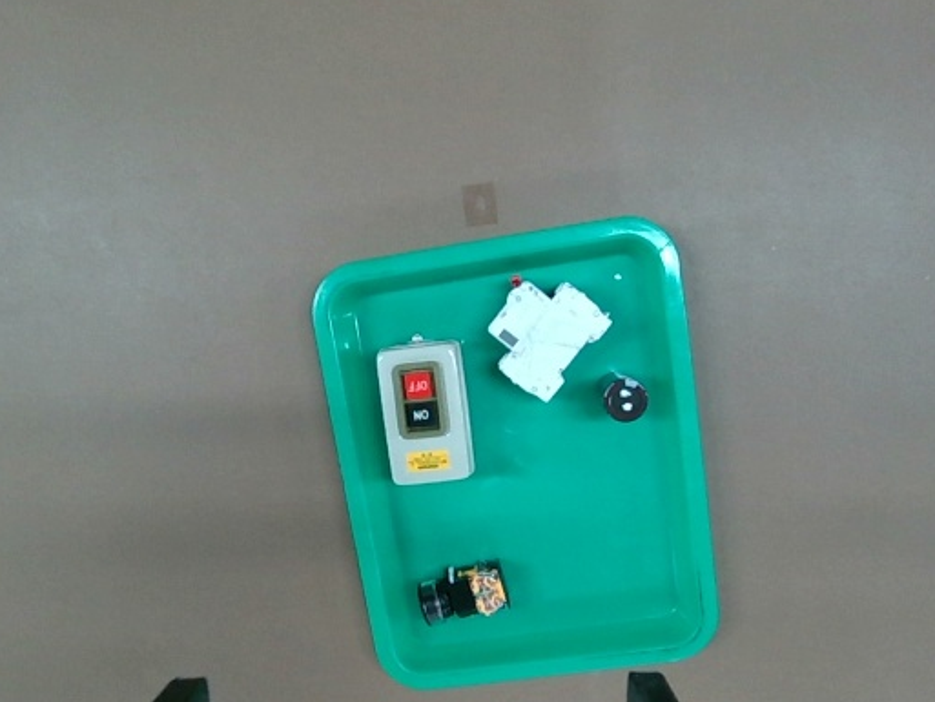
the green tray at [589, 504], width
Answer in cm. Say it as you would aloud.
Twenty-six centimetres.
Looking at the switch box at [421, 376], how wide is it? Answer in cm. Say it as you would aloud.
Six centimetres.
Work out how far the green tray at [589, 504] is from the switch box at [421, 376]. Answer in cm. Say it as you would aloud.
Seventeen centimetres.
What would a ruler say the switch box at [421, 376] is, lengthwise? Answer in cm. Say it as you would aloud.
Ten centimetres.
